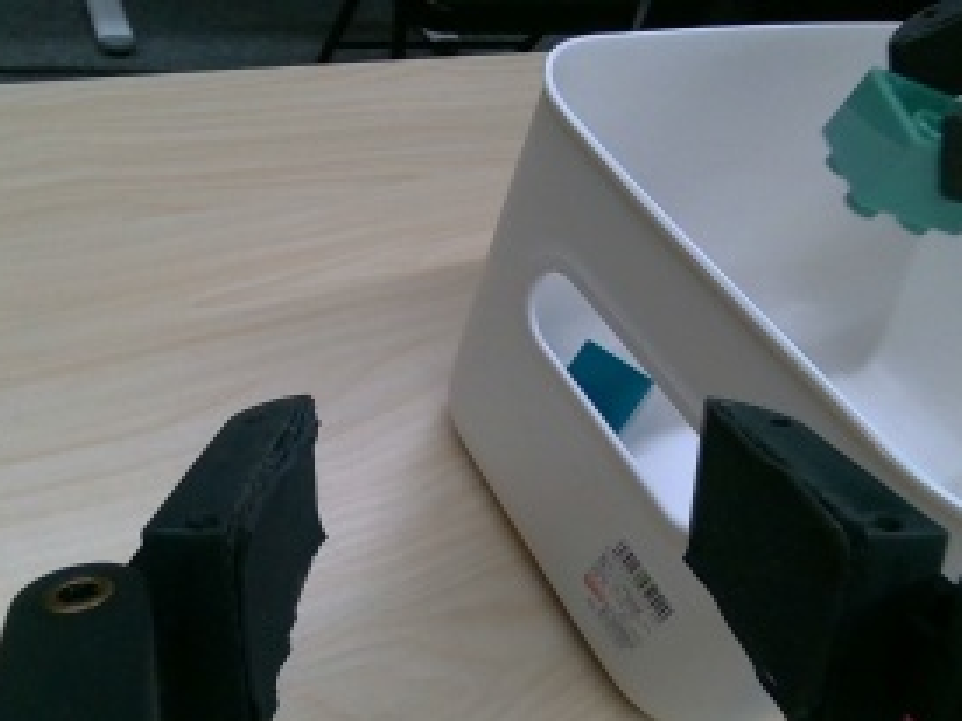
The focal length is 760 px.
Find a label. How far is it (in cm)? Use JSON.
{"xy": [627, 600], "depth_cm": 22.5}
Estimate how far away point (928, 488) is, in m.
0.13
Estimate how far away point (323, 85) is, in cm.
44.6
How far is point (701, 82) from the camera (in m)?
0.26
